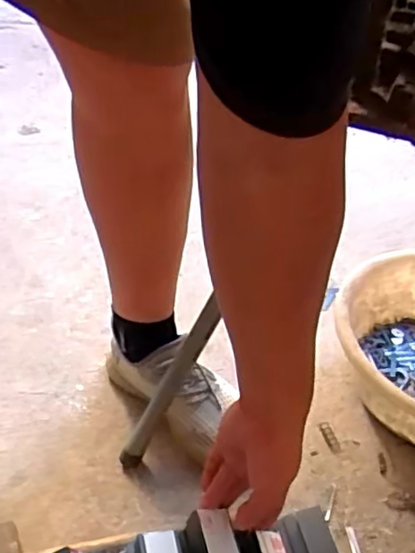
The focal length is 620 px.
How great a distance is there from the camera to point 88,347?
0.985 metres

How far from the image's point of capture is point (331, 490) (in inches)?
31.77

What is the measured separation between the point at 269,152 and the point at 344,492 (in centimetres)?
55.7

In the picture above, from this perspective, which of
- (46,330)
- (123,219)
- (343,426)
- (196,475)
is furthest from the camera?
(46,330)

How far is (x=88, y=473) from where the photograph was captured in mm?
806

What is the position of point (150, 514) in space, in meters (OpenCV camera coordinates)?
(-0.073, 0.302, 0.764)

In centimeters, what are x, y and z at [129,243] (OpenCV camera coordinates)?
(-9.0, -3.6, 74.4)

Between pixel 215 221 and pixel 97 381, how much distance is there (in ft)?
1.741

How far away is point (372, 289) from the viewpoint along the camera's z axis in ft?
3.274

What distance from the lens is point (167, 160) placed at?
679mm

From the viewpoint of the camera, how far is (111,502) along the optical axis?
76.8 centimetres

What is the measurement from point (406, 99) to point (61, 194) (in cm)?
87.9

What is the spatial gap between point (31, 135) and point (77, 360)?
2.376ft

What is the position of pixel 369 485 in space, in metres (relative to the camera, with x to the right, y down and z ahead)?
(0.221, 0.285, 0.806)

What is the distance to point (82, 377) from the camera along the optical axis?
0.937m

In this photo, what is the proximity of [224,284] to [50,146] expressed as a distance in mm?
1080

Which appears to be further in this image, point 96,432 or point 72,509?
point 96,432

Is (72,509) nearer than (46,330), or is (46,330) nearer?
(72,509)

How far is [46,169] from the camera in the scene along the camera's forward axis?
54.87 inches

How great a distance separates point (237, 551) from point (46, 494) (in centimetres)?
29.3

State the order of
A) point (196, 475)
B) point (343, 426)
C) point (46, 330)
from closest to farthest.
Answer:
point (196, 475)
point (343, 426)
point (46, 330)

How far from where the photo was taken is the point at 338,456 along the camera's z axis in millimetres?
850

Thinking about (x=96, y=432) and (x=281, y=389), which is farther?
(x=96, y=432)
